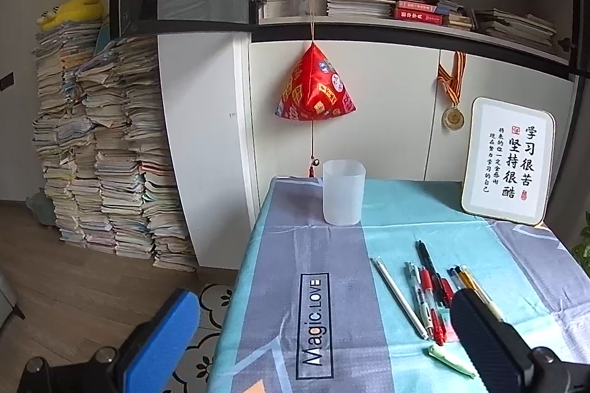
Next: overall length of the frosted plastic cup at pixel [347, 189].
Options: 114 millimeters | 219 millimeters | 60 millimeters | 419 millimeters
114 millimeters
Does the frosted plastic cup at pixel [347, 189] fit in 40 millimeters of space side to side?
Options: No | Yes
No
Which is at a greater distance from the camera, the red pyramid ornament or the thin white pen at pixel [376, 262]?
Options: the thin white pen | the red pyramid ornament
the red pyramid ornament
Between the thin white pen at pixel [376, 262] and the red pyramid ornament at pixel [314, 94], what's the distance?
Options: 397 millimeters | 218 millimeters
397 millimeters
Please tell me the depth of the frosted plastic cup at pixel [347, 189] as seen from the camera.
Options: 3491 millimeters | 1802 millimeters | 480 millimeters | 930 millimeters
480 millimeters
